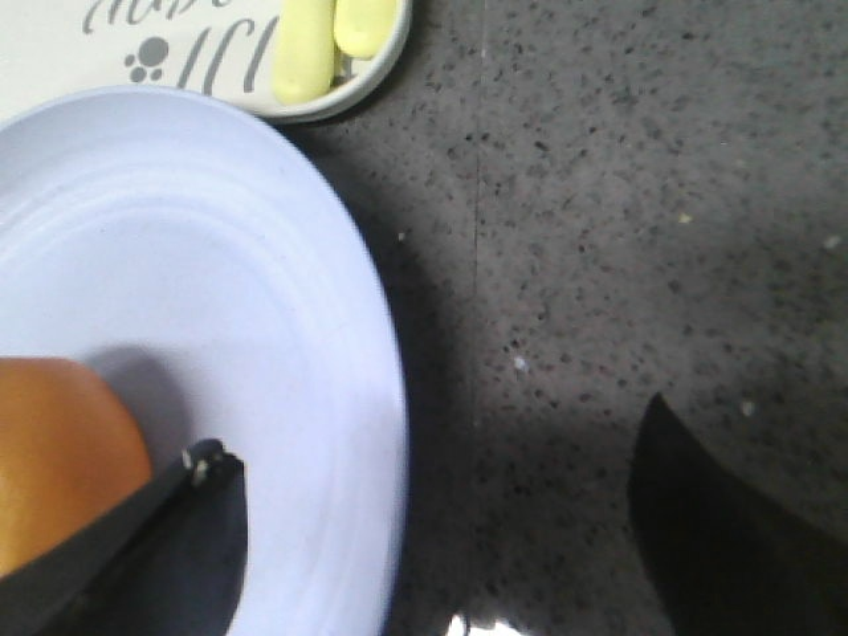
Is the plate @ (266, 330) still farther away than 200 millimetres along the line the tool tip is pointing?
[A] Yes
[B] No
B

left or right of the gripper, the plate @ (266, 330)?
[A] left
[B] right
A

